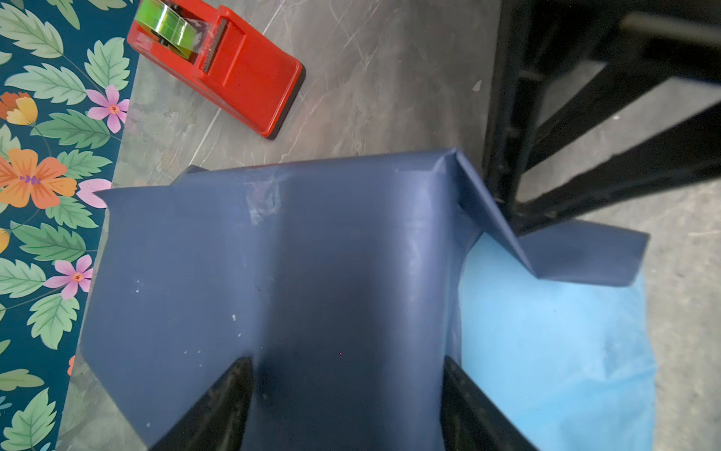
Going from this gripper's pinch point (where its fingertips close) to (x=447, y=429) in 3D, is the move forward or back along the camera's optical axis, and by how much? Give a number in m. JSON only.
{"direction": "back", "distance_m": 0.020}

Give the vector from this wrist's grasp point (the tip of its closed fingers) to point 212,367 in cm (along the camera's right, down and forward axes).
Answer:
(-5.5, 0.3, 1.0)

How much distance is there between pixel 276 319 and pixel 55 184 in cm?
47.7

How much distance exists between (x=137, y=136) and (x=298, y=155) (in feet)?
0.98

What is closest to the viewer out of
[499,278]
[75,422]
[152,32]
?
[499,278]

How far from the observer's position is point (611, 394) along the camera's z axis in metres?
0.10

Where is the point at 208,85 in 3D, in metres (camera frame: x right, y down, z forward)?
(-0.090, -0.087, 0.164)

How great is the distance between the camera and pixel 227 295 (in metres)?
0.10

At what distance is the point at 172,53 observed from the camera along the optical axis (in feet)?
0.63

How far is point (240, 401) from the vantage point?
85 millimetres

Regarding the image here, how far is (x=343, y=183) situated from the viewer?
0.08 meters

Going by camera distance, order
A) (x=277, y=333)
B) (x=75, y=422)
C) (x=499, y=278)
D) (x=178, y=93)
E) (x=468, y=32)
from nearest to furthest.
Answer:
(x=277, y=333), (x=499, y=278), (x=468, y=32), (x=178, y=93), (x=75, y=422)

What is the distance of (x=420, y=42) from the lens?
16.0cm

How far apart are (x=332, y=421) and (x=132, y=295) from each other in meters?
0.14

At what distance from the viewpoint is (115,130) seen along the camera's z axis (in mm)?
399

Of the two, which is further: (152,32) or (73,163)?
(73,163)

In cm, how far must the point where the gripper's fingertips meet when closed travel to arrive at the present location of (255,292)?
4.4

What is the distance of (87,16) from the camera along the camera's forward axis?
0.36 meters

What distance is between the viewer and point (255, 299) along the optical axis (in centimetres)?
9.6

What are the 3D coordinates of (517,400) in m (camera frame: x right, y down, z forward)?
(0.075, 0.071, 0.110)

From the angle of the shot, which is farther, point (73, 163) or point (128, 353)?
point (73, 163)

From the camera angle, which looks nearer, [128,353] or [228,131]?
[128,353]

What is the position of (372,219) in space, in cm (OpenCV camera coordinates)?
(0.8, -0.2, 7.4)

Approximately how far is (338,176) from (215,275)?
2.76 inches

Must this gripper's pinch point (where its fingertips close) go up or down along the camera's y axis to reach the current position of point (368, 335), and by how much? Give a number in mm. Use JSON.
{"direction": "up", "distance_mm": 22}

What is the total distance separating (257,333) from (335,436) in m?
0.04

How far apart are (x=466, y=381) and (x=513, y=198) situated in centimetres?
5.6
